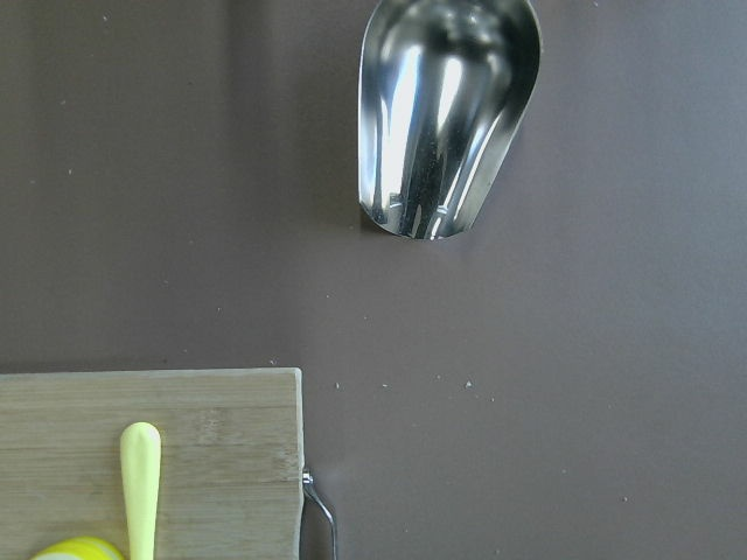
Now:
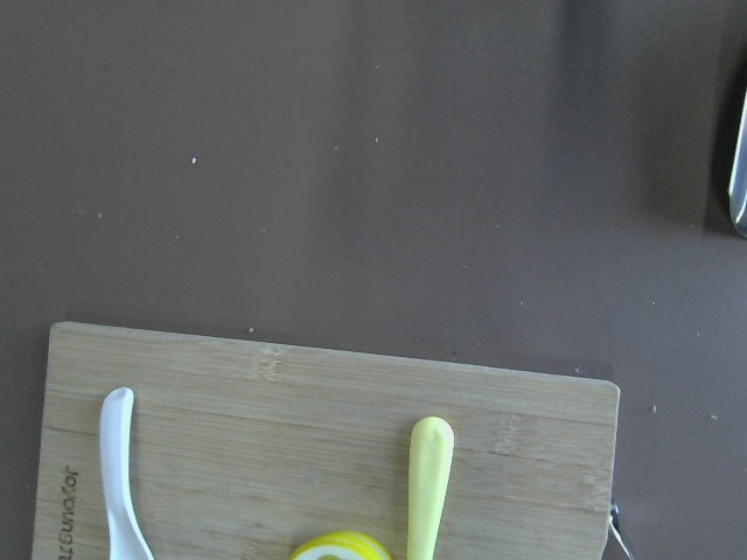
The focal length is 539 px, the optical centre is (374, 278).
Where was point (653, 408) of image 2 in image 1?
[336, 385]
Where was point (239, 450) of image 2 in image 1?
out of view
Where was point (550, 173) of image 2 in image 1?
[230, 192]
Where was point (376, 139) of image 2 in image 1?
[69, 172]
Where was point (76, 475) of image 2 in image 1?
out of view
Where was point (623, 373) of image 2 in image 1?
[309, 359]
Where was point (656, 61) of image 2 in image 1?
[307, 88]
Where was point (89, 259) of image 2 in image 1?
out of view
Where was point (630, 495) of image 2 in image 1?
[326, 461]
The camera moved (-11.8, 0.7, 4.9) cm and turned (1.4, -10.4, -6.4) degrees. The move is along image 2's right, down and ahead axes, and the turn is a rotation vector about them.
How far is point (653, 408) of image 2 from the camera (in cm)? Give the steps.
Same point in image 1: (336, 385)
Lens distortion: small
Corrected for the turn = (336, 385) rotated by (-1.4, 10.4, 6.4) degrees = (421, 400)
Parallax in x = 421 - 653 = -232 px
Pixels from centre = 421 - 374 = 47 px
Depth = (focal length * move right - pixels from centre * move ahead) / parallax = (539 * (-11.8) - 47 * 4.9) / (-232) = (-6360.2 - 230.3) / (-232) = -6590.5 / (-232) = 28.4 cm
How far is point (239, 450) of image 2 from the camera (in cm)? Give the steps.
Same point in image 1: out of view, so can't triangulate
Depth by eye ≈ 30.7 cm
